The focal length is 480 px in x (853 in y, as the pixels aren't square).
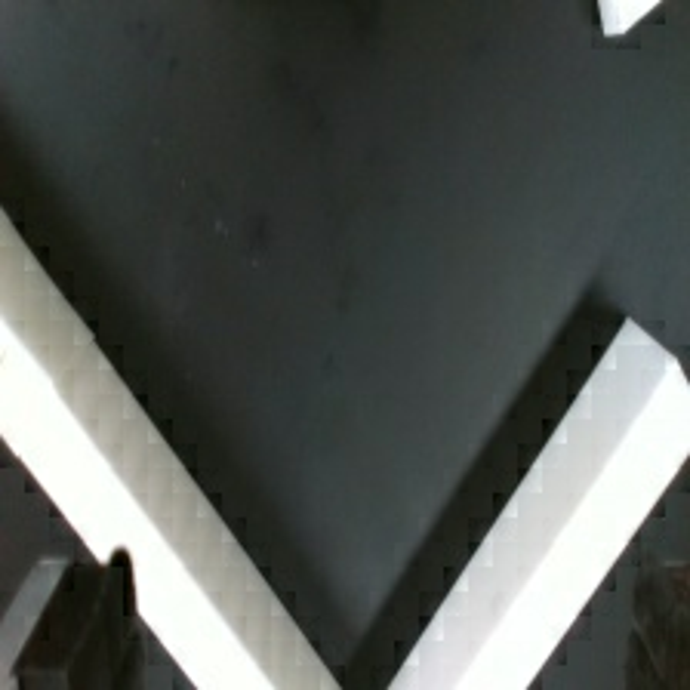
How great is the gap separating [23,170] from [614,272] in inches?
8.98

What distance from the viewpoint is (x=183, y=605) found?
185mm

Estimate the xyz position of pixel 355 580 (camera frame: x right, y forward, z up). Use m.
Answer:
(0.003, 0.213, -0.060)

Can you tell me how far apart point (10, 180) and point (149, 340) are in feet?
0.193

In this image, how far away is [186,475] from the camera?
7.86 inches

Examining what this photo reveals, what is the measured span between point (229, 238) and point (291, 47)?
4.6cm

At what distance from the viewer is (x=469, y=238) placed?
19.0 centimetres

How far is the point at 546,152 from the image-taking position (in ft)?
0.610

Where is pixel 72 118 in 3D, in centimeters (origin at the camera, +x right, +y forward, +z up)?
(-10.1, 17.9, 4.5)

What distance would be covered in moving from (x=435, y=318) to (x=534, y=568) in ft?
0.211

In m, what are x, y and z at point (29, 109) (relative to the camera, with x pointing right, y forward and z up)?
(-0.117, 0.178, 0.047)

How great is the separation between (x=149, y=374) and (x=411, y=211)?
0.361 feet

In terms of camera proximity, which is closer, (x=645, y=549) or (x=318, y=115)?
(x=318, y=115)

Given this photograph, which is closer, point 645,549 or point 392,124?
point 392,124

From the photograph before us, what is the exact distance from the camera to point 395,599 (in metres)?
0.216

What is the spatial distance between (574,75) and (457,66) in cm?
4.4

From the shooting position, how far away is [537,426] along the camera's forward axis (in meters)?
0.204

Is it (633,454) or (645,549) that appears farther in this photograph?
(645,549)

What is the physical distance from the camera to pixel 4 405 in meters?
0.169

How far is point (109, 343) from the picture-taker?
19.2 centimetres

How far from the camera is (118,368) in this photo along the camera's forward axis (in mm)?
194
